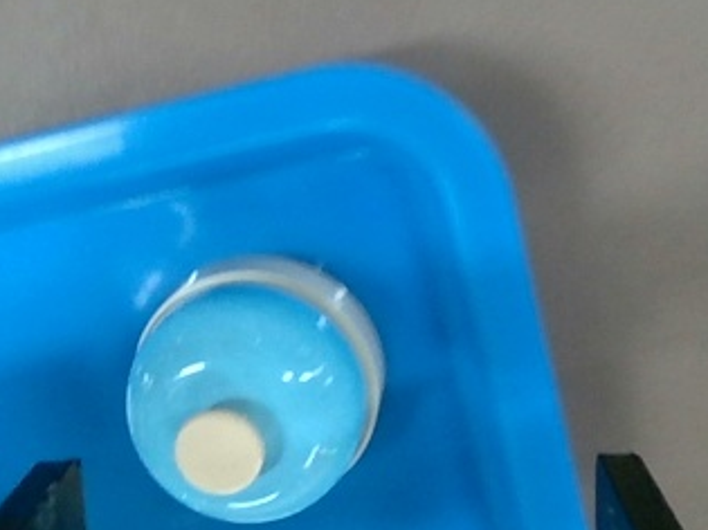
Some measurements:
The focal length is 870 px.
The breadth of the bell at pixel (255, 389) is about 63 mm.
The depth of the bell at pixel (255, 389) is 195 mm.
